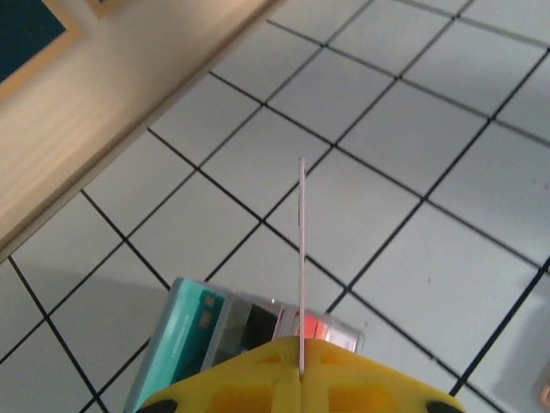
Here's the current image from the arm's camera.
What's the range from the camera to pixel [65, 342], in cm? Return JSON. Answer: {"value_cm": 35.8}
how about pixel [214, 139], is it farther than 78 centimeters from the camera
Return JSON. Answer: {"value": false}
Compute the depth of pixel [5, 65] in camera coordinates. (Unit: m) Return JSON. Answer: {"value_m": 0.375}
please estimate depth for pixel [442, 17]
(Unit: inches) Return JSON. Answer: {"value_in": 16.5}
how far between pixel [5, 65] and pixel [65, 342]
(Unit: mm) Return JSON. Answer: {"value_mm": 258}
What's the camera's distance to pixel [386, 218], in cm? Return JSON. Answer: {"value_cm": 32.7}
